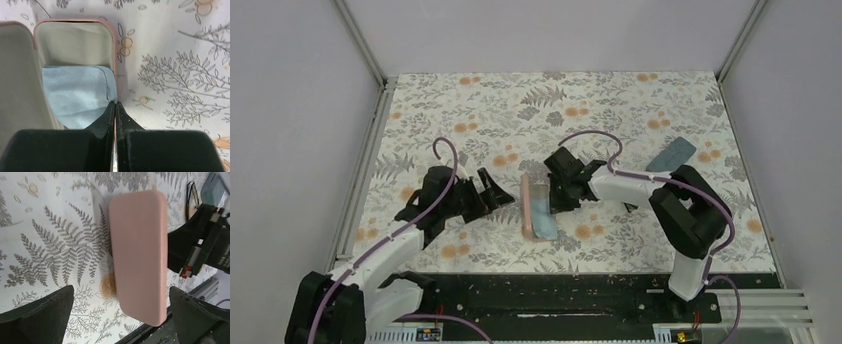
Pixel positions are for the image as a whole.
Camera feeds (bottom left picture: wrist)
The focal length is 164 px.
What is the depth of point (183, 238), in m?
0.231
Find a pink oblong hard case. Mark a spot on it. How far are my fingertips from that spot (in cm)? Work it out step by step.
Where the fingertips would meet: at (120, 289), depth ≈ 14.9 cm
Pink oblong hard case: at (138, 250), depth ≈ 19.0 cm
Forward = object depth - fingertip depth = 19.0 - 14.9 = 4.1 cm
Right of the fingertips ≈ 2.1 cm
Down from the fingertips ≈ -4.0 cm
Total distance = sqrt(forward^2 + right^2 + down^2) = sqrt(4.1^2 + 2.1^2 + (-4.0)^2) = 6.1 cm
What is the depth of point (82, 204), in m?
0.199
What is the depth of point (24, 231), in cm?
16.0
